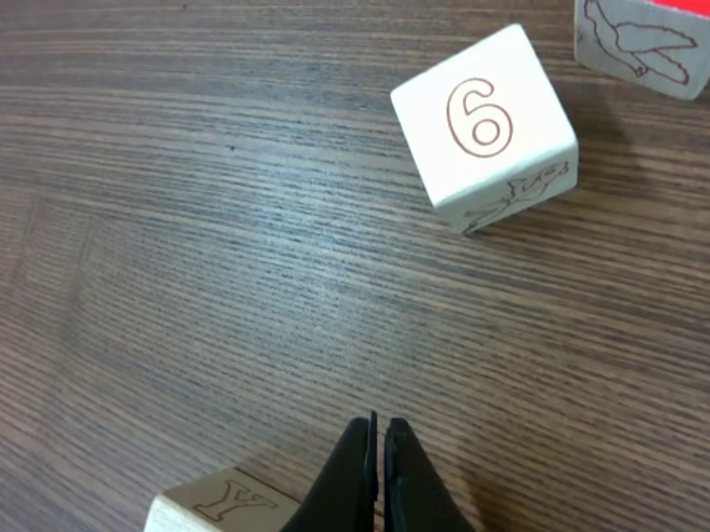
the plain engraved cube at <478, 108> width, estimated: 3.0cm
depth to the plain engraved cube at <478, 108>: 9.8cm
